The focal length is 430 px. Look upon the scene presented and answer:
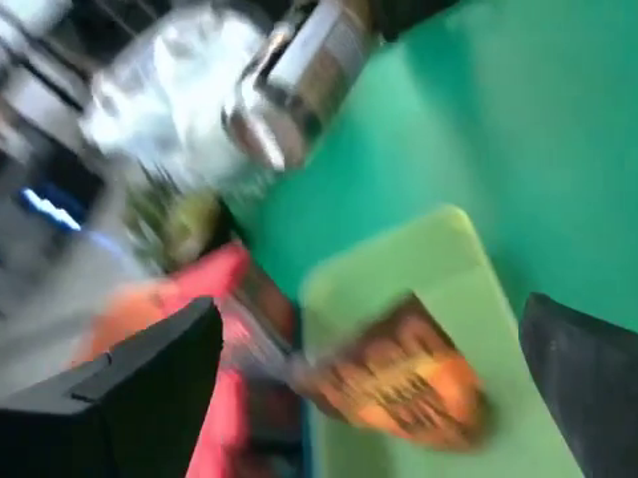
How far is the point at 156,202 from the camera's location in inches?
18.83

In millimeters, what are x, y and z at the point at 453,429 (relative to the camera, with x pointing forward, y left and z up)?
(233, -75, -105)

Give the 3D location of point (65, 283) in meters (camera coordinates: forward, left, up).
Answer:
(3.139, 1.828, -0.322)

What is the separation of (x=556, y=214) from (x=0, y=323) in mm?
4164

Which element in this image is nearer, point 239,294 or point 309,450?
point 239,294

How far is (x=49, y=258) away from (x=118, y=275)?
4.420ft

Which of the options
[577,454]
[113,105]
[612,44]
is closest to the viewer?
[577,454]

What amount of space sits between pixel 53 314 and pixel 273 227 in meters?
3.073

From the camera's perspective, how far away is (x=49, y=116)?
154.08 inches

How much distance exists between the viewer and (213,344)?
96mm

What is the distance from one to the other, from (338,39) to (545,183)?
196 millimetres

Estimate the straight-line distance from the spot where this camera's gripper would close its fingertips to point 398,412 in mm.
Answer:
142

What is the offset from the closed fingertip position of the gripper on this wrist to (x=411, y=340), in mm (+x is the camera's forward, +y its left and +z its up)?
(92, -30, -28)

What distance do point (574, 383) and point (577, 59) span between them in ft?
1.294

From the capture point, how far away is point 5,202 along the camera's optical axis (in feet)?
11.198

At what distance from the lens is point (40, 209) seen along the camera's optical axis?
352.8 cm

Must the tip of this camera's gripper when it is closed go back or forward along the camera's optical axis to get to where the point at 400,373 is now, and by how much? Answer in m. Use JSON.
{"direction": "forward", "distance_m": 0.099}

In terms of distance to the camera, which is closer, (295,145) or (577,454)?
(577,454)

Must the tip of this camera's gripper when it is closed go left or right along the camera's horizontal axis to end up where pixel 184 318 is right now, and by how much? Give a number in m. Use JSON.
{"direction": "left", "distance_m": 0.041}

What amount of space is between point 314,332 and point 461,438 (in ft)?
0.371

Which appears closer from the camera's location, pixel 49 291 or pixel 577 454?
pixel 577 454

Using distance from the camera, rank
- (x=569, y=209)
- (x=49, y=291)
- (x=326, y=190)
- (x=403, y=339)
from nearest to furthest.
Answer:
1. (x=403, y=339)
2. (x=569, y=209)
3. (x=326, y=190)
4. (x=49, y=291)

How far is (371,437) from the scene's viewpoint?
11.25 inches

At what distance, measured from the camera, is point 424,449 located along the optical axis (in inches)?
10.65

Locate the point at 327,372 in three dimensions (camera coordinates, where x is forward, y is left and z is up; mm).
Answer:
(210, -4, -65)

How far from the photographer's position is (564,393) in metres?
0.086

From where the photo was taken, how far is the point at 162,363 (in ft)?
0.244
